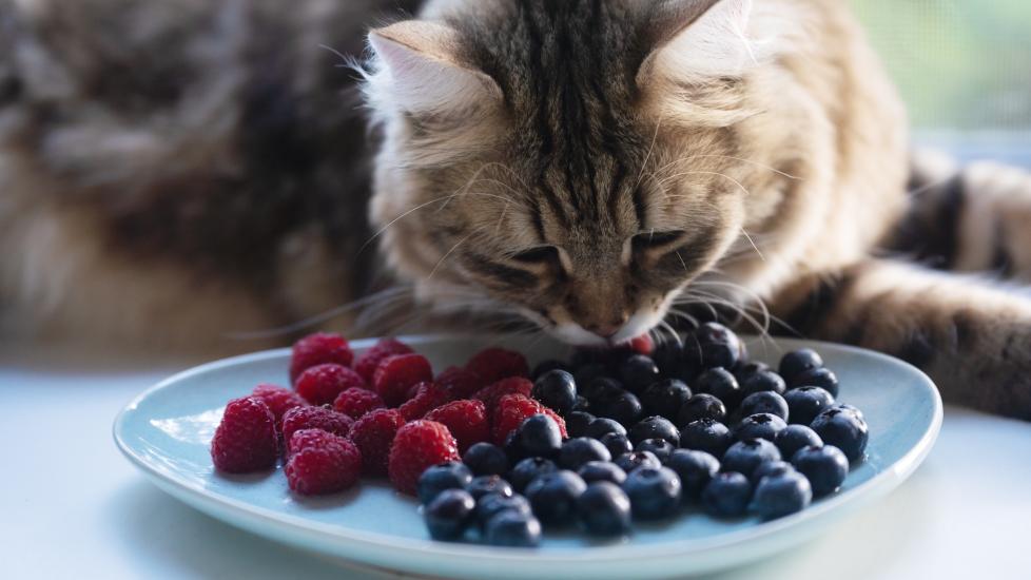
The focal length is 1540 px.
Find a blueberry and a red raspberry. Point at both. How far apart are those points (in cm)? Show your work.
Blueberry: at (781, 495), depth ≈ 37.3 cm
Red raspberry: at (322, 463), depth ≈ 39.9 cm
Difference in the image plane ≈ 11.5 cm
Depth difference = 39.9 − 37.3 = 2.6 cm
Distance = √(difference in the image plane² + depth difference²) = √(11.5² + 2.6²) = 11.8 cm
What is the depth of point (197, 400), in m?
0.462
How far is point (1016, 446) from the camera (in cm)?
44.8
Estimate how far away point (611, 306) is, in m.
0.464
